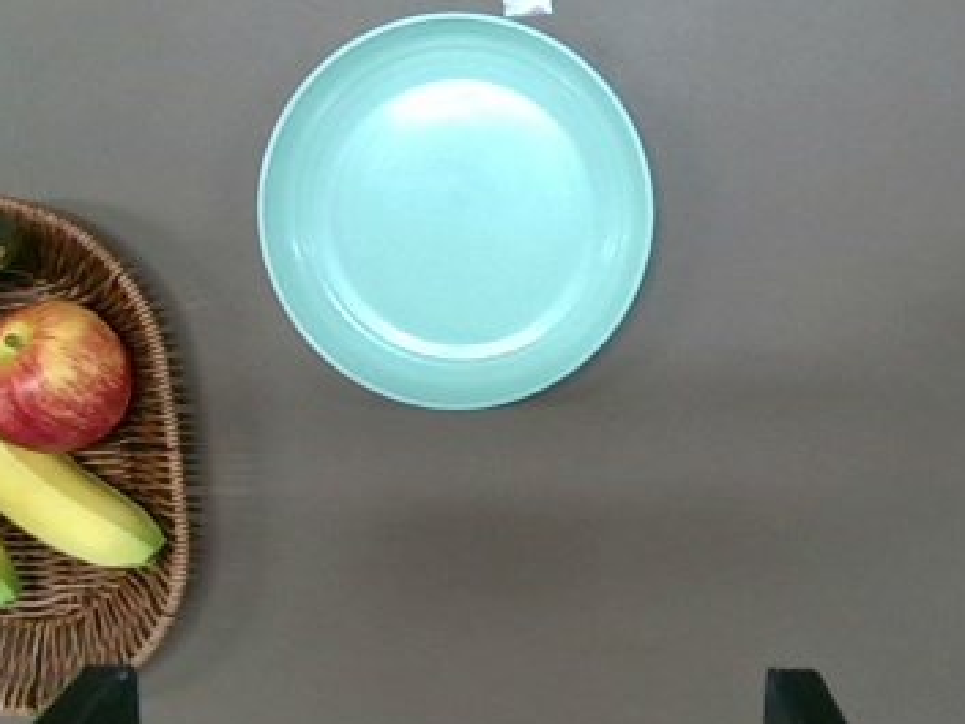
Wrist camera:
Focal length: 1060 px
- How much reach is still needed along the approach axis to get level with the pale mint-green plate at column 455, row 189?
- 38.8cm
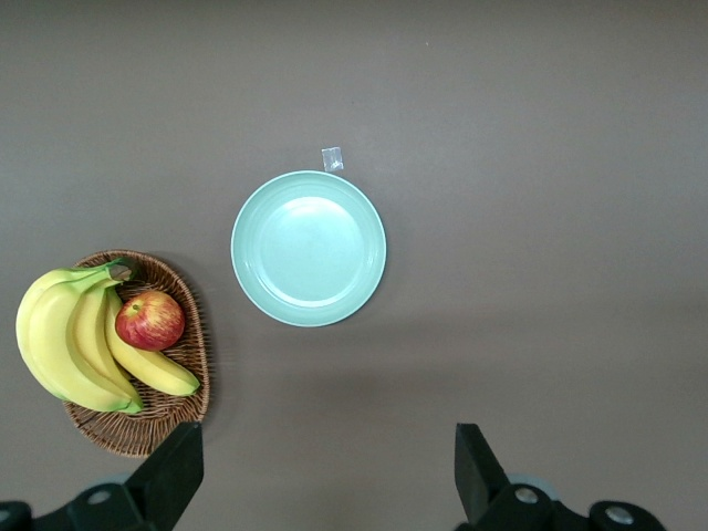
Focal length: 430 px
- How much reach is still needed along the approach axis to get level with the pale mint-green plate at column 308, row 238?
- 40.2cm
